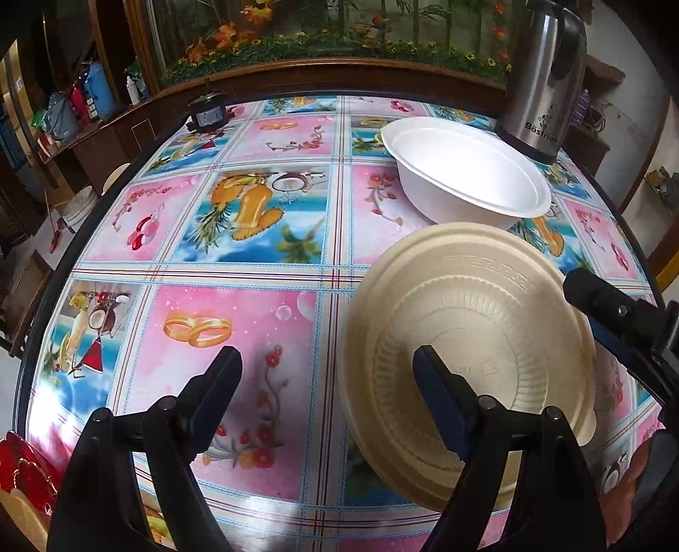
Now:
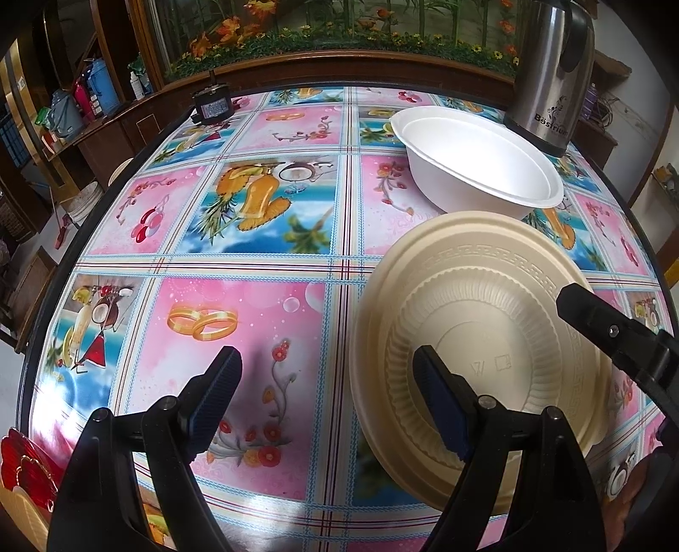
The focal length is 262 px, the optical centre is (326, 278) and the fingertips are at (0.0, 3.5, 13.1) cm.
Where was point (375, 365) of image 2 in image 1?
[364, 371]
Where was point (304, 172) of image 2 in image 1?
[296, 182]
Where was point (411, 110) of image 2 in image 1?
[402, 121]
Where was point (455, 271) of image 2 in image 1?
[441, 280]
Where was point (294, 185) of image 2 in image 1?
[286, 196]
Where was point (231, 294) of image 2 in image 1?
[225, 302]
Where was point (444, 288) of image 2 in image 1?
[431, 297]
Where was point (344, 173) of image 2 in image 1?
[336, 183]
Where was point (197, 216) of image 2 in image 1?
[192, 225]
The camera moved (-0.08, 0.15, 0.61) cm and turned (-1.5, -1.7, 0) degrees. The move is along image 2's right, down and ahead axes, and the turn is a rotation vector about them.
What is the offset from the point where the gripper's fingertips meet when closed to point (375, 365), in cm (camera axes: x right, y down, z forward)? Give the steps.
In image 1: (364, 371)
Lens distortion: small
With the camera's turn undone = (364, 371) rotated by (1.5, 1.7, 0) degrees = (372, 364)
Parallax in x = 372 - 375 = -3 px, too small to triangulate
Estimated depth ≈ 9.0 cm
Right of the camera ≈ 1.8 cm
Down from the camera ≈ 3.2 cm
Offset = (right, down, depth) - fingertips = (1.8, 3.2, 9.0) - (0.0, 3.5, 13.1) = (1.8, -0.3, -4.1) cm
Between the fingers? maybe
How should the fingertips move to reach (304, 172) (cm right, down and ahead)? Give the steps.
In image 1: (296, 182)
Lens distortion: small
With the camera's turn undone = (296, 182) rotated by (1.5, 1.7, 0) degrees = (304, 174)
Parallax in y = 174 - 172 = 2 px, too small to triangulate
Estimated depth ≈ 23.0 cm
Right of the camera ≈ -2.1 cm
Down from the camera ≈ -9.9 cm
Offset = (right, down, depth) - fingertips = (-2.1, -9.9, 23.0) - (0.0, 3.5, 13.1) = (-2.1, -13.4, 9.9) cm
Between the fingers? no
